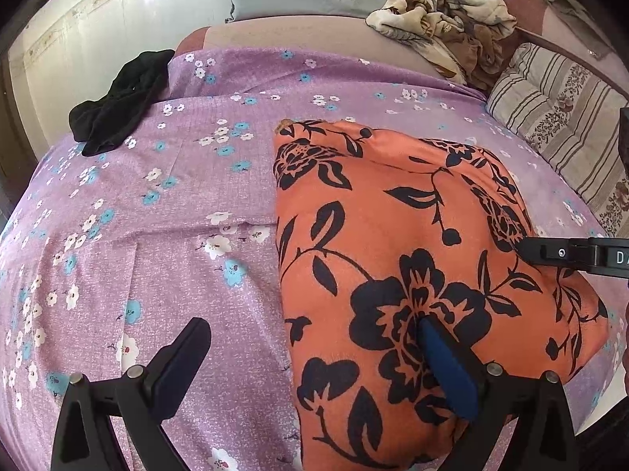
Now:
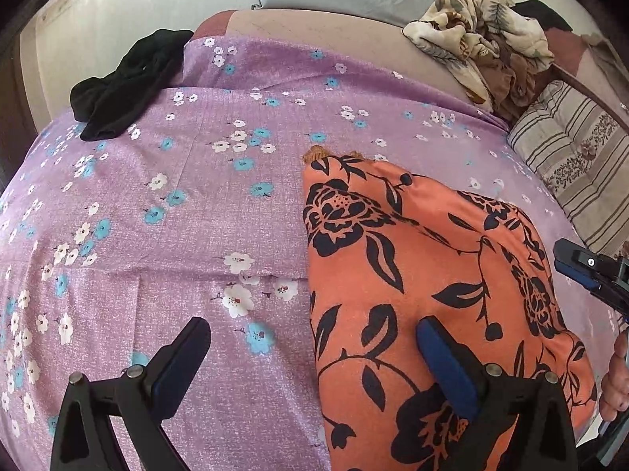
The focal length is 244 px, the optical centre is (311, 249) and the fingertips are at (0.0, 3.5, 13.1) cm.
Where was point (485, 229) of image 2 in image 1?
[448, 165]
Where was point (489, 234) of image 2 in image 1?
[450, 168]
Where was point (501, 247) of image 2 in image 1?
[463, 176]
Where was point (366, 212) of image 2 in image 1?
[321, 152]
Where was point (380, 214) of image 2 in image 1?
[335, 153]
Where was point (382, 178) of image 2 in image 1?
[342, 133]
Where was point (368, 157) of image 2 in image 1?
[330, 121]
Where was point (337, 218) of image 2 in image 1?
[297, 160]
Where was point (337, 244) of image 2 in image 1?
[296, 177]
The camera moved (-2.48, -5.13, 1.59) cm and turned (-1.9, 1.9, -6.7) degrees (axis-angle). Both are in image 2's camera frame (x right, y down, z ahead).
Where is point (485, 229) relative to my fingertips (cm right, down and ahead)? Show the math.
Match in image 1: (448, 165)
Lens distortion: too large to triangulate
Estimated depth ≈ 17.2 cm
Right of the camera ≈ 15.2 cm
Down from the camera ≈ -1.7 cm
Offset = (right, down, depth) − fingertips = (15.2, -1.7, 17.2) − (0.0, 3.5, 13.1) = (15.2, -5.2, 4.1) cm
Between the fingers? no
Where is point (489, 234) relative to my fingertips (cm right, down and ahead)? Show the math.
Match in image 1: (450, 168)
Lens distortion: too large to triangulate
Estimated depth ≈ 16.9 cm
Right of the camera ≈ 15.4 cm
Down from the camera ≈ -1.2 cm
Offset = (right, down, depth) − fingertips = (15.4, -1.2, 16.9) − (0.0, 3.5, 13.1) = (15.4, -4.7, 3.8) cm
Between the fingers? no
